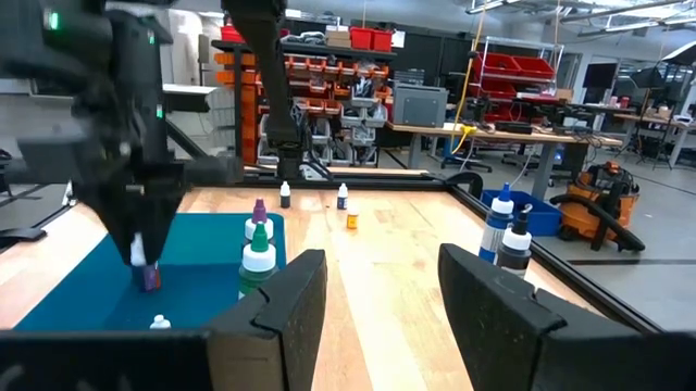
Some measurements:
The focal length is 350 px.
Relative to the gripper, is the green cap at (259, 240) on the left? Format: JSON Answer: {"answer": true}
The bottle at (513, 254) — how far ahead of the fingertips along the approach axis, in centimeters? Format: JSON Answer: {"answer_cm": 23.7}
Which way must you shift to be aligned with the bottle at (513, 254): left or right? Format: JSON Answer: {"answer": "right"}
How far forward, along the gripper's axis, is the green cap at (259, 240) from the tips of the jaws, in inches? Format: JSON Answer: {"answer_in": 6.6}
